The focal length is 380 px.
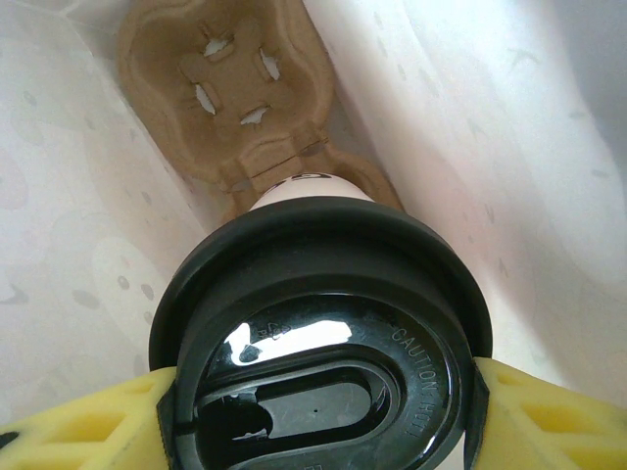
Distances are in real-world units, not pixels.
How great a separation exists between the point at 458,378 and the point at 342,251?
0.126 ft

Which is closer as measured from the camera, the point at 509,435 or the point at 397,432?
the point at 509,435

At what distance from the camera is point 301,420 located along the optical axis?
86 mm

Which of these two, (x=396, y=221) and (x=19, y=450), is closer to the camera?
(x=19, y=450)

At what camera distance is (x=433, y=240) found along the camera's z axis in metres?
0.089

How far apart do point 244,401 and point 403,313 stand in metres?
0.040

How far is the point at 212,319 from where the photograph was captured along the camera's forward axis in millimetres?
75

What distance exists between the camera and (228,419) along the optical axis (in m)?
0.084

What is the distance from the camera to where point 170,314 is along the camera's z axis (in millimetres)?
92

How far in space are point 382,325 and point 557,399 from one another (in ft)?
0.115

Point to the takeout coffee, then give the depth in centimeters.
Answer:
(323, 294), 7.6 centimeters

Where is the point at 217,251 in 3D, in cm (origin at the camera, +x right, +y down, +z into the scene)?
(-2.3, 0.4, 8.7)

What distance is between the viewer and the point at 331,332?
0.080 meters

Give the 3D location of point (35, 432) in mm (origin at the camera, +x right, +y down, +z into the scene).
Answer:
(-48, 33, 64)

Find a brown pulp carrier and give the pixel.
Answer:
[225,88]

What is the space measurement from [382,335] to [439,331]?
0.039 ft

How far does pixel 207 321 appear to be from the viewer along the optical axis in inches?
2.98

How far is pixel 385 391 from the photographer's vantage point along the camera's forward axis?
3.36 inches
